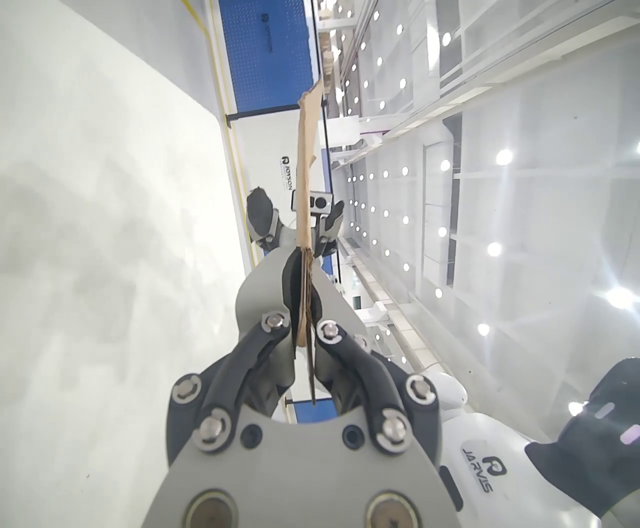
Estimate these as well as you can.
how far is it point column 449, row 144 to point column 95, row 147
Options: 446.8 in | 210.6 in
210.6 in
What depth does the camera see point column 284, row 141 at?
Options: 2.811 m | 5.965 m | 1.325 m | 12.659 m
2.811 m
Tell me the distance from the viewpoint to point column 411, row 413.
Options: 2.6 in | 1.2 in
2.6 in
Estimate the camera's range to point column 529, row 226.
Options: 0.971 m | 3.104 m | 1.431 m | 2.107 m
3.104 m
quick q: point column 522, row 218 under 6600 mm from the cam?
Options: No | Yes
Yes
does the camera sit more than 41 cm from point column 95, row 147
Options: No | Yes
No
